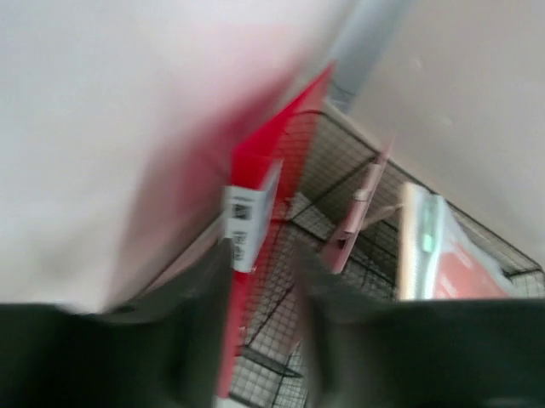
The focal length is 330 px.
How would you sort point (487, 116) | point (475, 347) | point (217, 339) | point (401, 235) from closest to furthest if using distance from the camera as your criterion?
point (475, 347) < point (217, 339) < point (401, 235) < point (487, 116)

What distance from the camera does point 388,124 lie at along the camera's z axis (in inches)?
20.75

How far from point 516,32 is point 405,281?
0.300m

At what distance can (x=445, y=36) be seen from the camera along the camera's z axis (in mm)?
407

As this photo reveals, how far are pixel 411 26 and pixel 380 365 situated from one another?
0.490 meters

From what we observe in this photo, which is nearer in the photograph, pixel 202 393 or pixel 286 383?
pixel 202 393

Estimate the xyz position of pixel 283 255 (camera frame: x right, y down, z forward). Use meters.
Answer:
(0.016, 0.081, 0.581)

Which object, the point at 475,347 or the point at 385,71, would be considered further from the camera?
the point at 385,71

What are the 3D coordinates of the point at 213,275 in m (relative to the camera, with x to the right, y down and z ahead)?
(-0.018, 0.020, 0.100)

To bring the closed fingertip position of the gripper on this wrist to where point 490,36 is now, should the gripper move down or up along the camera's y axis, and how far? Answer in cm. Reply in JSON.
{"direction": "up", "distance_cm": 21.4}

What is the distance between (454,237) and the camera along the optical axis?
418 millimetres

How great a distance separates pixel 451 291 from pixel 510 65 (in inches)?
10.68

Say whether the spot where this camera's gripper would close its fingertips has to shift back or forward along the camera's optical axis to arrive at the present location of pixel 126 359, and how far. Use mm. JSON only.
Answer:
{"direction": "back", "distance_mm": 100}

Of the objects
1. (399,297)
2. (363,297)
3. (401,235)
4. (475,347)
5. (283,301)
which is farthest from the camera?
(283,301)

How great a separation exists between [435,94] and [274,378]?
18.48 inches

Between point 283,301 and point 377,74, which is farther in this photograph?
point 283,301

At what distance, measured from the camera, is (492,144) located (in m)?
0.443

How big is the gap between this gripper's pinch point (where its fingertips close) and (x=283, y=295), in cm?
42.2

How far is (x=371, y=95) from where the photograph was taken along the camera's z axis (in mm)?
518

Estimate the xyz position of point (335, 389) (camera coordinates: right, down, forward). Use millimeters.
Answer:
(11, 35, 63)

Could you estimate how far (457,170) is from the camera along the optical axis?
496 millimetres

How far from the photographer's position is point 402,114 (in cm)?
50.3

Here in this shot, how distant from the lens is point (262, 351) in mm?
503

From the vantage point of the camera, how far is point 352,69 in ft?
1.695

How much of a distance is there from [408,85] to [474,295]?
0.972 feet

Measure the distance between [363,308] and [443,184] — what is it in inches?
20.45

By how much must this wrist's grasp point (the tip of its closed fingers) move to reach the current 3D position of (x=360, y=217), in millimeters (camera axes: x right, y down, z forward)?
(85, -8, 158)
